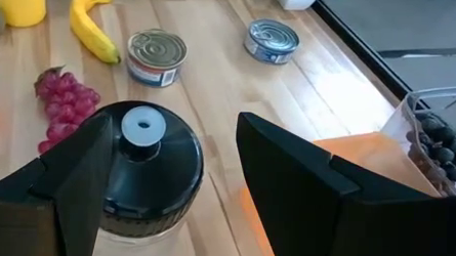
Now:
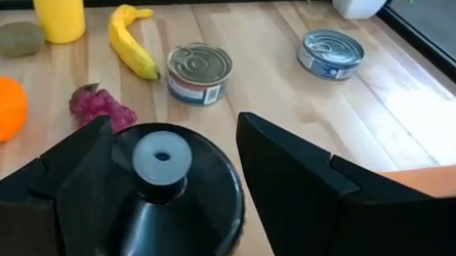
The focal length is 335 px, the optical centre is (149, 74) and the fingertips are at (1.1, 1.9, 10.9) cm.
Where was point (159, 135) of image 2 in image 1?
[141, 109]
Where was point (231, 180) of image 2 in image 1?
[193, 147]
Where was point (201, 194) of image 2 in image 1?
[170, 155]
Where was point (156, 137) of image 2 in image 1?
[138, 111]
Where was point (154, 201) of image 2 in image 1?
[135, 159]
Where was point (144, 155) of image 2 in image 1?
[130, 123]
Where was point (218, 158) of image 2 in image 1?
[184, 128]
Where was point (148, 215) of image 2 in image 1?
[127, 170]
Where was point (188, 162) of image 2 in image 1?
[162, 130]
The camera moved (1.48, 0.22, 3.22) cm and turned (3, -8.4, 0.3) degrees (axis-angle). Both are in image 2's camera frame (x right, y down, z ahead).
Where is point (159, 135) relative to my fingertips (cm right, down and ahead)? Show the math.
In image 1: (141, 109)
Lens distortion: small
Without the rotation = (141, 109) rotated by (-3, 8.4, -0.3) degrees = (191, 127)
Parallax in x = 191 - 159 = 32 px
Pixels from centre = 191 - 149 = 42 px
Depth = (focal length * move right - pixels from centre * move ahead) / parallax = (335 * 1.48 - 42 * 3.22) / 32 = (495.8 - 135.24) / 32 = 360.56 / 32 = 11.3 cm
Right of the camera = (x - centre x) * depth / focal length = (159 - 149) * 11.3 / 335 = 0.3 cm
Down from the camera = (y - centre y) * depth / focal length = (135 - 74) * 11.3 / 335 = 2.1 cm
Offset = (right, down, depth) - fingertips = (0.3, 2.1, 11.3) - (1.1, 1.9, 10.9) = (-0.8, 0.2, 0.4) cm
Between the fingers? yes
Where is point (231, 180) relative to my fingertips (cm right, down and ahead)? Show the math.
In image 1: (193, 147)
Lens distortion: small, but there's too little parallax to triangulate reliably
Depth by eye ~ 12.4 cm
Right of the camera = (x - centre x) * depth / focal length = (231 - 149) * 12.4 / 335 = 3.0 cm
Down from the camera = (y - centre y) * depth / focal length = (180 - 74) * 12.4 / 335 = 3.9 cm
Offset = (right, down, depth) - fingertips = (3.0, 3.9, 12.4) - (1.1, 1.9, 10.9) = (1.9, 2.0, 1.5) cm
Between the fingers? no
